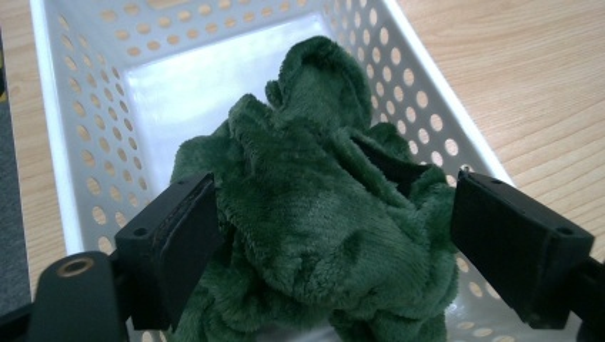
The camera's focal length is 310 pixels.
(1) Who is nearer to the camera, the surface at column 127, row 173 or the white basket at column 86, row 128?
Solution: It looks like the white basket at column 86, row 128 is nearer.
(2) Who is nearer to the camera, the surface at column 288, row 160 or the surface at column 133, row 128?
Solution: It looks like the surface at column 288, row 160 is nearer.
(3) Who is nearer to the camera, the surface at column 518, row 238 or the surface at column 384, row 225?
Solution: It looks like the surface at column 518, row 238 is nearer.
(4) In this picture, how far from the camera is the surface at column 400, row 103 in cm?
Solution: That's 17.3 cm.
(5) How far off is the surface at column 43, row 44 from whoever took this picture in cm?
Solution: 14.3 cm from the camera.
